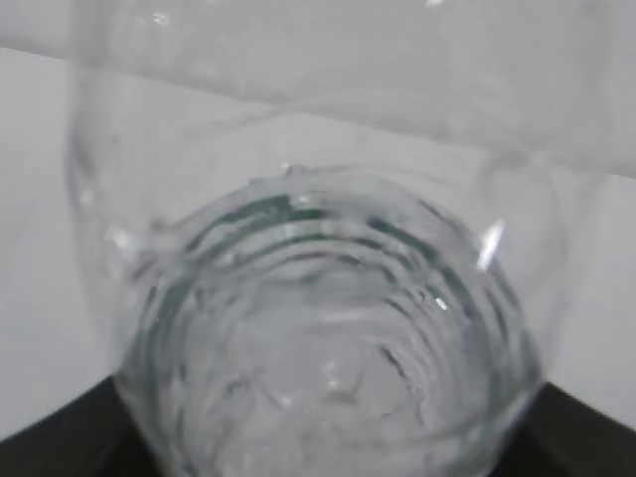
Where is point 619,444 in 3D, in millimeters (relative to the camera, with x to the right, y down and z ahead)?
(40, 30, 65)

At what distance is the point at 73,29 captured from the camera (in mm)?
479

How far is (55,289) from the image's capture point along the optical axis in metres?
0.28

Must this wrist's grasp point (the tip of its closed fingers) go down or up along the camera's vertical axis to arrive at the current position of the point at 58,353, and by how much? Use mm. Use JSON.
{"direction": "down", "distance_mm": 42}

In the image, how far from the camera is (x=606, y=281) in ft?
1.02

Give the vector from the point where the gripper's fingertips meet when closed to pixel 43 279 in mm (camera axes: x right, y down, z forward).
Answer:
(-159, 9, 163)

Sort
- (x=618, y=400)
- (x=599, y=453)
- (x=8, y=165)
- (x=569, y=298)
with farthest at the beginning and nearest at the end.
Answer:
(x=8, y=165) → (x=569, y=298) → (x=618, y=400) → (x=599, y=453)

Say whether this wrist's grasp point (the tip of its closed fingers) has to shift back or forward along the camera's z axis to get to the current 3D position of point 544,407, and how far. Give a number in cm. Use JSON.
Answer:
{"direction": "back", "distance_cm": 4.5}

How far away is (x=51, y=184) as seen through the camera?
0.35 m

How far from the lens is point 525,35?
367 millimetres

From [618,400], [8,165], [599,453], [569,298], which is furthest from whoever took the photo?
[8,165]

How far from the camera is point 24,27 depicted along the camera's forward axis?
0.49m

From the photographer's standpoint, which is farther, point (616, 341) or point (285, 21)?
point (285, 21)

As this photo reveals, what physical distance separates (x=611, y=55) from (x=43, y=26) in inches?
20.12

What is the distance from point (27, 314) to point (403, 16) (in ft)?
1.07

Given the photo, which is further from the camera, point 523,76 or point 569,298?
point 523,76

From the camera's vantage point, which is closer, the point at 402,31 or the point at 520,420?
the point at 520,420

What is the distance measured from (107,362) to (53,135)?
0.754ft

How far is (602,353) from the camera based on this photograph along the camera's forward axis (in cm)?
27.0

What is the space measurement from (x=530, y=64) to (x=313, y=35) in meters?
0.17

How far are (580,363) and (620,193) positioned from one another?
18.0cm

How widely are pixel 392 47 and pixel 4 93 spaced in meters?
0.34

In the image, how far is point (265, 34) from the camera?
398 mm

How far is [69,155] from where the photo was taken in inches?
14.67

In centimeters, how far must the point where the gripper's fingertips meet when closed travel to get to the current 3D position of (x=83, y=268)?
22.2

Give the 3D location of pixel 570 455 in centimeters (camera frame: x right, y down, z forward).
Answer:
(3.2, 3.0, 6.2)

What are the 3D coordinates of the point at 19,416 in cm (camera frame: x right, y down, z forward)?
(-13.7, 9.0, 22.4)
